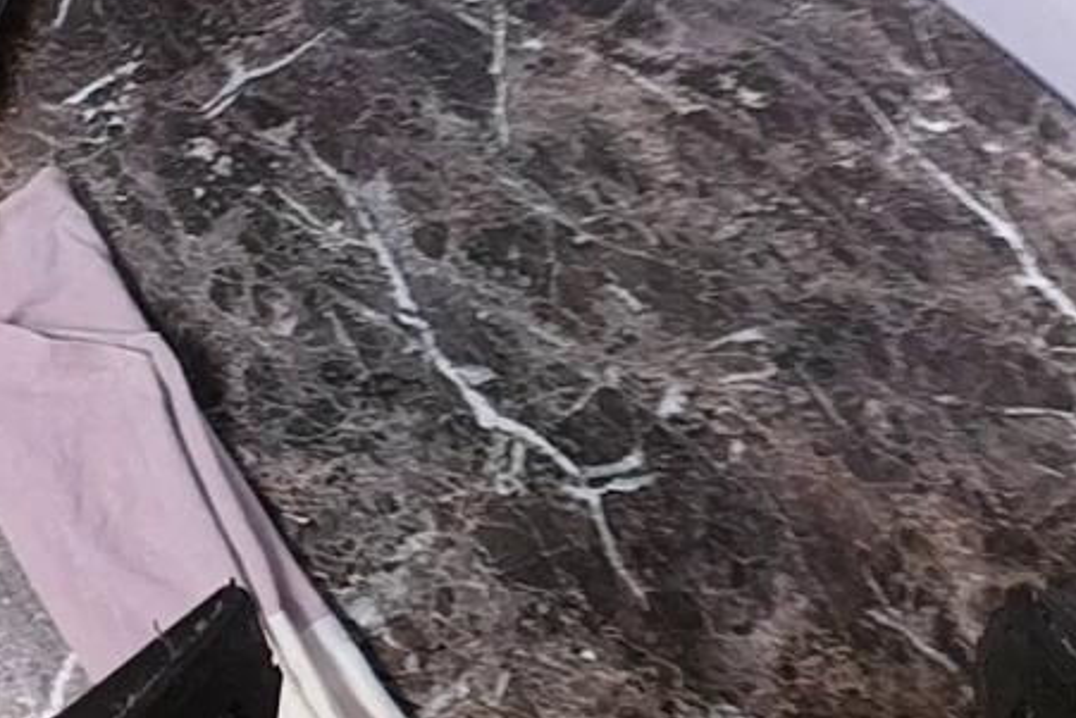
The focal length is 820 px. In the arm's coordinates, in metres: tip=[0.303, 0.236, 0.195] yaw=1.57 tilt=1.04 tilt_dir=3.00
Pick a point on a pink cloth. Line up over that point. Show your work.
Pink cloth: at (125, 511)
Spot straight below the gripper: (496, 716)
Gap right in the image ≈ -0.137 m
Gap up in the image ≈ 0.054 m
Image right, in the arm's axes = (cos(yaw), sin(yaw)) = (cos(1.57), sin(1.57)) = (0.001, 1.000)
Image up, in the arm's axes = (-sin(yaw), cos(yaw)) = (-1.000, 0.001)
Move = gap right × image right + gap up × image up = -0.137 × (0.001, 1.000) + 0.054 × (-1.000, 0.001) = (-0.054, -0.137) m
Goal = tip + move = (0.303, 0.236) + (-0.054, -0.137) = (0.249, 0.099) m
Length of the move = √((-0.054)² + (-0.137)²) = 0.147 m
Lined up already (within 0.02 m)? 0.147 ≥ 0.02, so no
